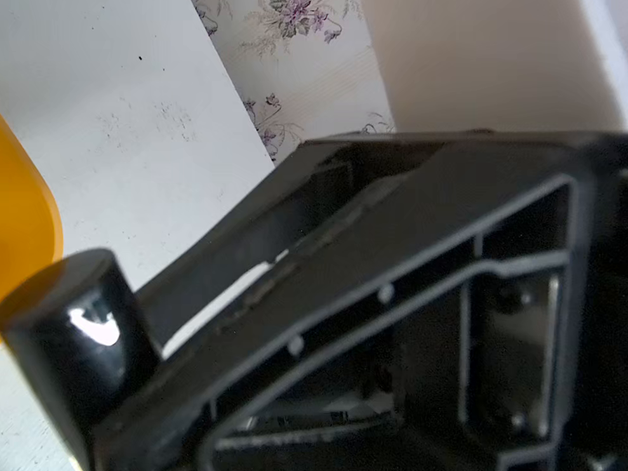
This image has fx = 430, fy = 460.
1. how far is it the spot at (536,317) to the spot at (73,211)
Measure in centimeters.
30.8
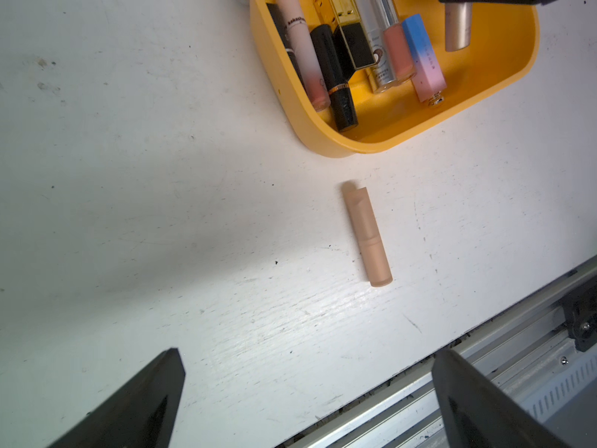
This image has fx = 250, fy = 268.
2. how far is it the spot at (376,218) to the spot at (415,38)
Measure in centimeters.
16.0
